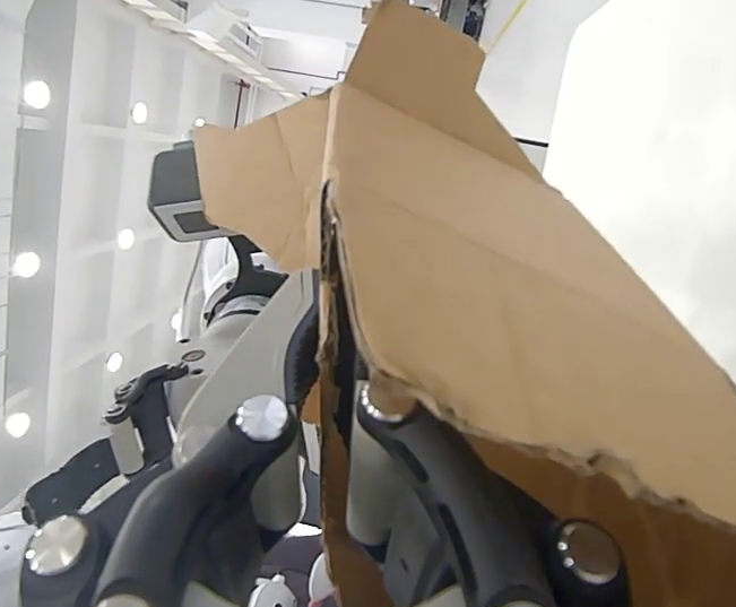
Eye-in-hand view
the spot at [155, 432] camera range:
24.7 cm.
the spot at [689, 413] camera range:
9.2 cm.
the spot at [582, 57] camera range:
57.2 cm.
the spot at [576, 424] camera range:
8.3 cm.
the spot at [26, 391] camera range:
541.8 cm.
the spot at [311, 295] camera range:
11.3 cm.
